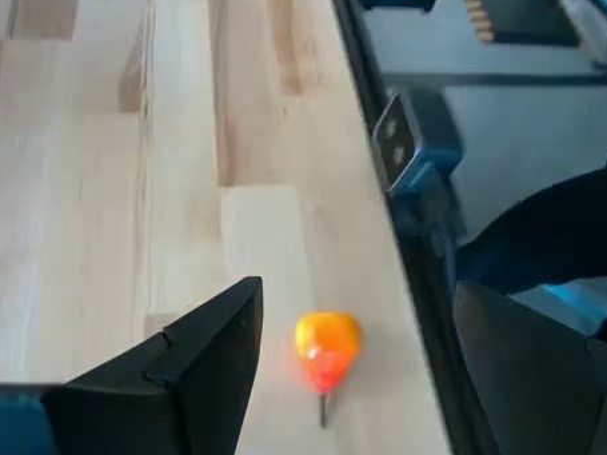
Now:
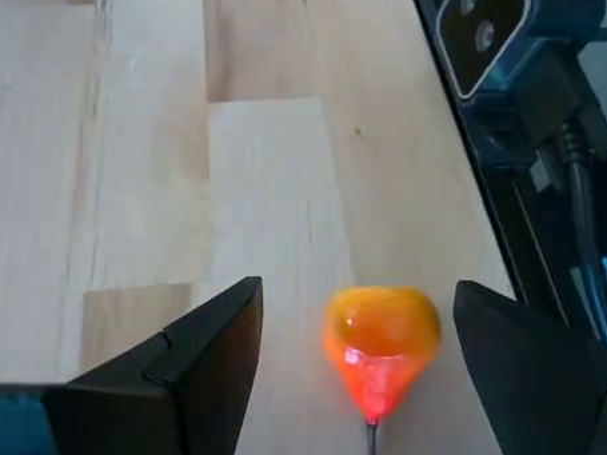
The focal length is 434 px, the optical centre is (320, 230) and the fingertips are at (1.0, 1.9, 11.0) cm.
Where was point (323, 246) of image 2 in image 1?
[295, 285]
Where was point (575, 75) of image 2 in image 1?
[448, 187]
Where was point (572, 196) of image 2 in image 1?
[445, 259]
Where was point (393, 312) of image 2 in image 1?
[335, 327]
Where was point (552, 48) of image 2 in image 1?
[436, 169]
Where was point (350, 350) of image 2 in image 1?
[310, 350]
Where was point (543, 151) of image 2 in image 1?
[432, 230]
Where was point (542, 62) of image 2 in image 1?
[430, 175]
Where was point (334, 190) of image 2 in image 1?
[302, 248]
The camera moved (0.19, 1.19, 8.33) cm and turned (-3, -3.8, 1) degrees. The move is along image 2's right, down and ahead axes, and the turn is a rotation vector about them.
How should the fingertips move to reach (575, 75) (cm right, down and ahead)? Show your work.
In image 1: (448, 187)
Lens distortion: small
Without the rotation = (448, 187) rotated by (3, 3.8, -1) degrees = (480, 160)
Shift in x = 480 − 575 = -95 px
Pixels from centre = 480 − 320 = 160 px
Depth = (focal length × move right − pixels from centre × move ahead) / shift = (434 × 0.19 − 160 × 8.33) / (-95) = (82.46 − 1332.8) / (-95) = -1250.34 / (-95) = 13.2 cm
Right of the camera ≈ 7.9 cm
Down from the camera ≈ -4.8 cm
Offset = (right, down, depth) − fingertips = (7.9, -4.8, 13.2) − (1.0, 1.9, 11.0) = (6.9, -6.7, 2.2) cm
Between the fingers? no
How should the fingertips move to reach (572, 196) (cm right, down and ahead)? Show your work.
In image 1: (445, 259)
Lens distortion: small
Without the rotation = (445, 259) rotated by (3, 3.8, -1) degrees = (477, 234)
Shift in x = 477 − 572 = -95 px
Pixels from centre = 477 − 320 = 157 px
Depth = (focal length × move right − pixels from centre × move ahead) / shift = (434 × 0.19 − 157 × 8.33) / (-95) = (82.46 − 1307.81) / (-95) = -1225.35 / (-95) = 12.9 cm
Right of the camera = (x − centre x) × depth / focal length = (572 − 320) × 12.9 / 434 = 7.5 cm
Down from the camera = (y − centre y) × depth / focal length = (196 − 230) × 12.9 / 434 = -1.0 cm
Offset = (right, down, depth) − fingertips = (7.5, -1.0, 12.9) − (1.0, 1.9, 11.0) = (6.5, -2.9, 1.9) cm
Between the fingers? no
